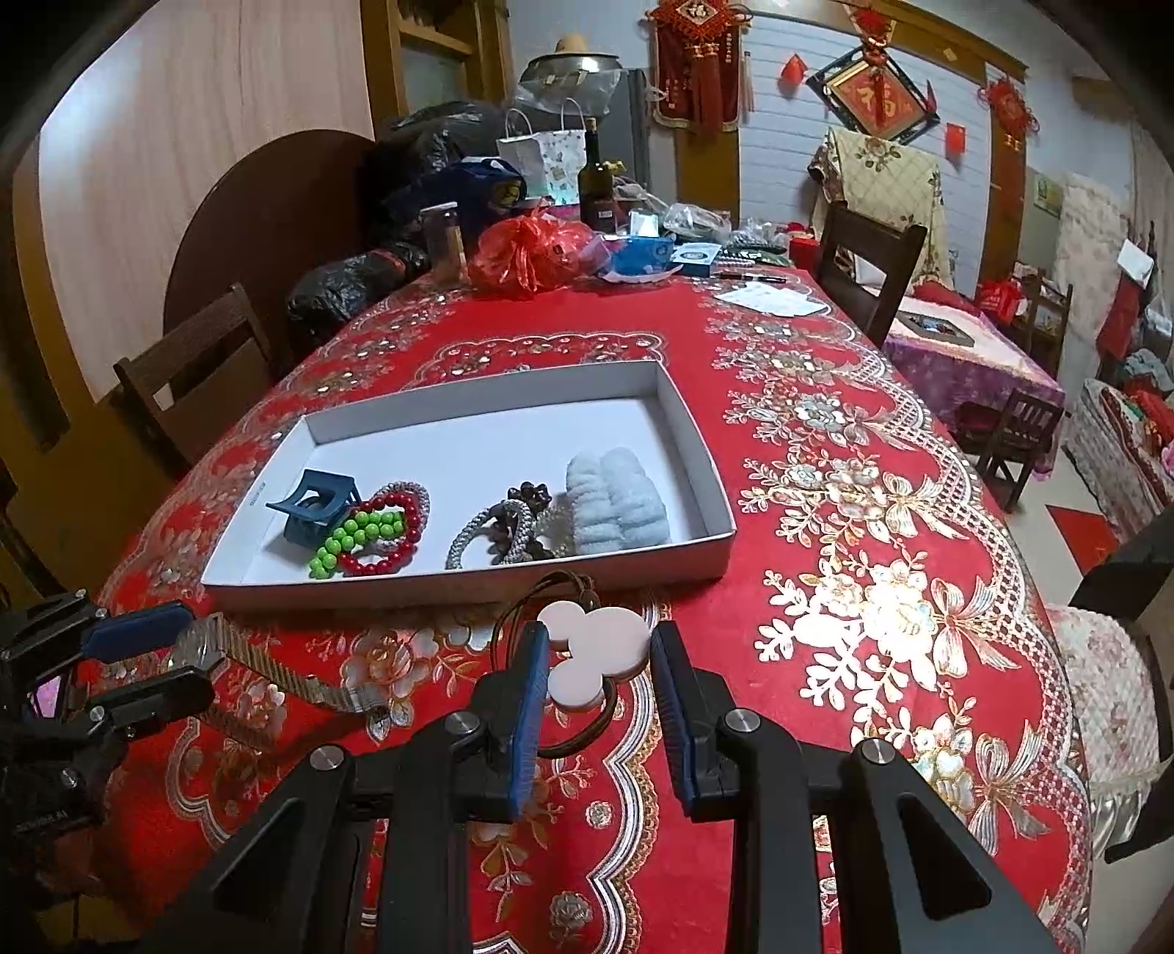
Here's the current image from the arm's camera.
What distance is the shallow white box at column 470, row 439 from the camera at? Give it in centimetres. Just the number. 36
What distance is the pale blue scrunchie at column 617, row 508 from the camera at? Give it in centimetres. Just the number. 23
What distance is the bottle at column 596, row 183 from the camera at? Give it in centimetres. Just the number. 77
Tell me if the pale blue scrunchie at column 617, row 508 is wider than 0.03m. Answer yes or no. Yes
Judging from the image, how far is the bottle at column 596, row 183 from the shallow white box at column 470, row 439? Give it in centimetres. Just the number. 78
